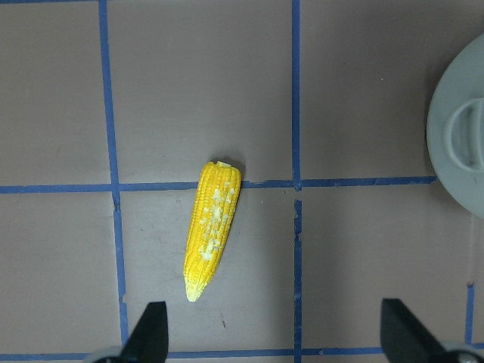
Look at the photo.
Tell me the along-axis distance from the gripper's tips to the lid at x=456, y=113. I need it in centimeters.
roughly 18.3 centimeters
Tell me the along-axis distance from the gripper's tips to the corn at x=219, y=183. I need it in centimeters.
roughly 25.8 centimeters
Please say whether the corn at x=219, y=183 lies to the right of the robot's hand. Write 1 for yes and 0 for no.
0
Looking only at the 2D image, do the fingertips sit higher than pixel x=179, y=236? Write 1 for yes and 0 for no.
0
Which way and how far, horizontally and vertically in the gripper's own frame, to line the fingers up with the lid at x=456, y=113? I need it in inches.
right: 7.3 inches, then up: 4.1 inches
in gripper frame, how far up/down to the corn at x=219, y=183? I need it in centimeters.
up: 2.8 centimeters
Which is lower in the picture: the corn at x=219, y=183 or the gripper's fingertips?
the gripper's fingertips
